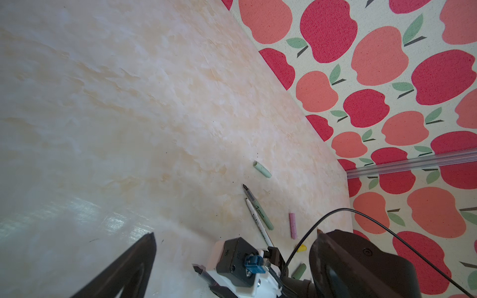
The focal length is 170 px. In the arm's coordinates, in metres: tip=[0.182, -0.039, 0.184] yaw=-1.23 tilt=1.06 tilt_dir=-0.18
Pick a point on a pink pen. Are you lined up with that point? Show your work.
Pink pen: at (292, 214)
Where the gripper would land, going straight down: (142, 230)
Gap right in the image ≈ 0.360 m
Gap up in the image ≈ 0.022 m
Image right, in the arm's axes = (cos(yaw), sin(yaw)) = (cos(-1.23), sin(-1.23)) = (0.334, -0.942)
Image up, in the arm's axes = (-sin(yaw), cos(yaw)) = (0.942, 0.334)
Move = gap right × image right + gap up × image up = 0.360 × (0.334, -0.942) + 0.022 × (0.942, 0.334) = (0.141, -0.332) m
Target = tip + move = (0.182, -0.039) + (0.141, -0.332) = (0.323, -0.371) m
Distance to move = √(0.141² + (-0.332)²) = 0.361 m
Lined up (within 0.02 m)? 0.361 ≥ 0.02, so no
